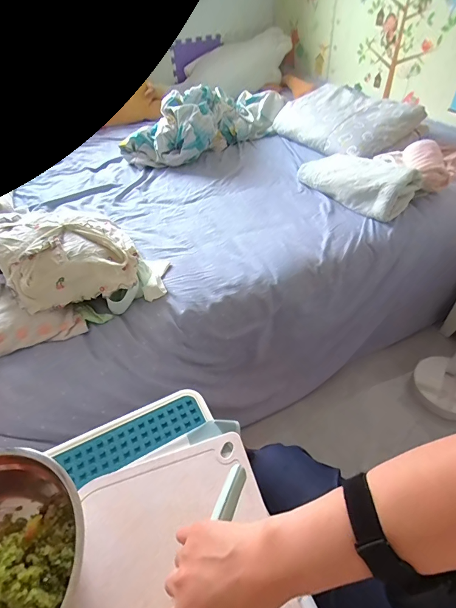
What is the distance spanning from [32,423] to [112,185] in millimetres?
913

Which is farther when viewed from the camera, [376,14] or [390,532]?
[376,14]

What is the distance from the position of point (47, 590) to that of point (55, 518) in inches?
2.80

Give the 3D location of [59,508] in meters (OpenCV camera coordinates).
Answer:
(-0.213, 0.258, 0.441)

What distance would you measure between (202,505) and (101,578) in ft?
0.438

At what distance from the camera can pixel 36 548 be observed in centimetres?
40.6

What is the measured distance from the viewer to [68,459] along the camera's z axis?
0.505 metres

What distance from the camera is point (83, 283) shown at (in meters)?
0.766

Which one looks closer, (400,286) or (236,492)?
(236,492)

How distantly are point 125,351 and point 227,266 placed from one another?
1.128 feet

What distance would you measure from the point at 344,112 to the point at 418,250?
0.605m

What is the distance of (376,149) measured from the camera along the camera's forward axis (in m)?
1.252

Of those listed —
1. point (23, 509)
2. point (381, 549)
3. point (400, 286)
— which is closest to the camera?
point (381, 549)

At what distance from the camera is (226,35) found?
6.691 feet

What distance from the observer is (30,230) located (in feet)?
2.547

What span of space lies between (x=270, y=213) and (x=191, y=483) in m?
0.831

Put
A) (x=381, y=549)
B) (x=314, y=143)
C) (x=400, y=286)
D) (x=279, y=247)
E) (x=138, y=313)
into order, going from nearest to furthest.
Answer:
(x=381, y=549), (x=138, y=313), (x=279, y=247), (x=400, y=286), (x=314, y=143)

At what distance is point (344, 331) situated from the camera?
1.052 m

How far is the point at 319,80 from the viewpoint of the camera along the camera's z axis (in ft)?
6.283

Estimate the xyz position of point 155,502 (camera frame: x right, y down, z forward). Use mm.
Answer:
(-94, 256, 451)

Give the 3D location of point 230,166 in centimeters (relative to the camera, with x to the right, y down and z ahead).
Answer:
(0.8, -53.6, 136.7)

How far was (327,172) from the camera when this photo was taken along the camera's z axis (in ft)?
3.729

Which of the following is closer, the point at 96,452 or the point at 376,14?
the point at 96,452
